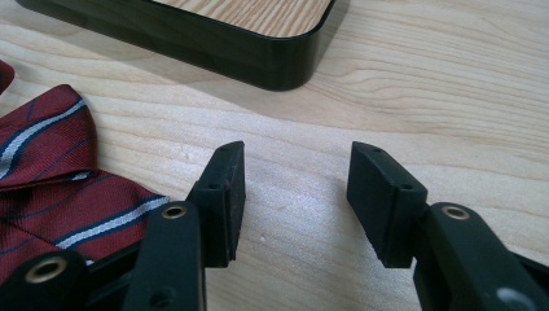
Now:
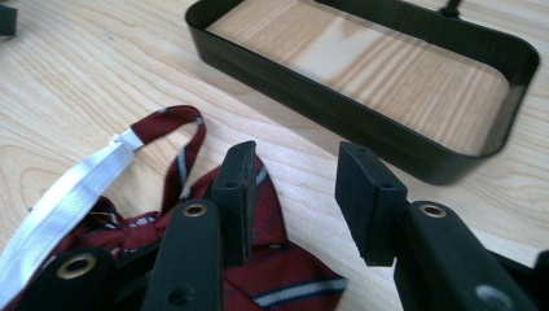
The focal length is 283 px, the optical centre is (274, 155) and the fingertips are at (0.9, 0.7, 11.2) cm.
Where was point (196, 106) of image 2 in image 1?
[8, 53]
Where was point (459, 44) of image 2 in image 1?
out of view
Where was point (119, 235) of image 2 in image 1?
out of view
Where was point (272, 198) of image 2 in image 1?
[81, 129]
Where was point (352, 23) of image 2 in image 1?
out of view
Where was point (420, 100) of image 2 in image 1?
[260, 11]
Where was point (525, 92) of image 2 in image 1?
out of view
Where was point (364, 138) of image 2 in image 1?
[205, 58]
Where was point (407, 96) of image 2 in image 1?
[247, 9]
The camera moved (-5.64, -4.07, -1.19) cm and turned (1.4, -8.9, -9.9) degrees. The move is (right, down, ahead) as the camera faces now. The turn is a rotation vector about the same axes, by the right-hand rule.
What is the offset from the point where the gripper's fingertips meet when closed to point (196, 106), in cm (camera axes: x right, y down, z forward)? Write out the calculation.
Same point in image 1: (8, 53)
Lens distortion: small
With the camera's turn undone = (8, 53) rotated by (-1.4, 8.9, 9.9) degrees = (100, 37)
Parallax in x = 100 − 196 = -96 px
Pixels from centre = 100 − 274 = -174 px
Depth = (focal length × move right − pixels from centre × move ahead) / parallax = (283 × (-5.64) − (-174) × (-1.19)) / (-96) = (-1596.12 − 207.06) / (-96) = -1803.18 / (-96) = 18.8 cm
Right of the camera = (x − centre x) × depth / focal length = (196 − 274) × 18.8 / 283 = -5.2 cm
Down from the camera = (y − centre y) × depth / focal length = (106 − 155) × 18.8 / 283 = -3.3 cm
From the fingertips = (right, down, depth) − fingertips = (-5.2, -3.3, 18.8) − (0.9, 0.7, 11.2) = (-6.1, -4.0, 7.6) cm
If I closed now, would that point be between the fingertips? no
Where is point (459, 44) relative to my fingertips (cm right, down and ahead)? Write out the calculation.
Same point in image 1: out of view, so can't triangulate
Estimated depth ≈ 17.8 cm
Right of the camera ≈ 11.8 cm
Down from the camera ≈ -7.1 cm
From the fingertips = (right, down, depth) − fingertips = (11.8, -7.1, 17.8) − (0.9, 0.7, 11.2) = (10.9, -7.8, 6.6) cm
If I closed now, would that point be between the fingertips? no
